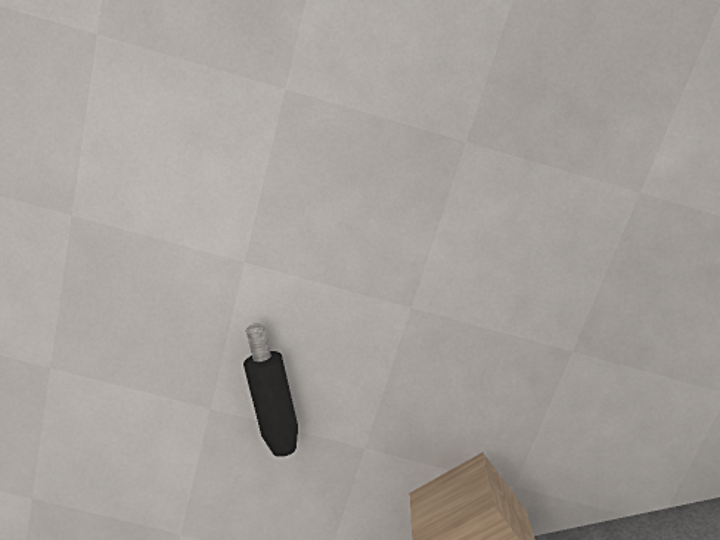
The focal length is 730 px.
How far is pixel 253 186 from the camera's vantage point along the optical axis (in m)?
0.20

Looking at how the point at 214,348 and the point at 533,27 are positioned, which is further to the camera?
the point at 214,348

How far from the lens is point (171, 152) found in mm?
201

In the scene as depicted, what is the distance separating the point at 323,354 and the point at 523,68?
99 mm

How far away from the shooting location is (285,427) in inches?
8.52

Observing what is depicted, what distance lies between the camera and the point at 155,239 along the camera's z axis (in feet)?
0.69

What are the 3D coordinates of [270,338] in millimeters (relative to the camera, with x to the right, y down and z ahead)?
(-27, 21, 219)

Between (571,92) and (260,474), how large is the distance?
5.86 inches

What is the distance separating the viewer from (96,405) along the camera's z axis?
22.8 cm

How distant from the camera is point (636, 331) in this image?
21.5cm

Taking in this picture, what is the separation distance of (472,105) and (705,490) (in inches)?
5.71

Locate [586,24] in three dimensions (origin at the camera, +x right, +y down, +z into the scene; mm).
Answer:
(58, -62, 187)

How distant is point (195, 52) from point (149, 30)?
13mm

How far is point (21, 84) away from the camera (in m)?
0.20

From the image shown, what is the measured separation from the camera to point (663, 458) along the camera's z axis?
0.749 ft
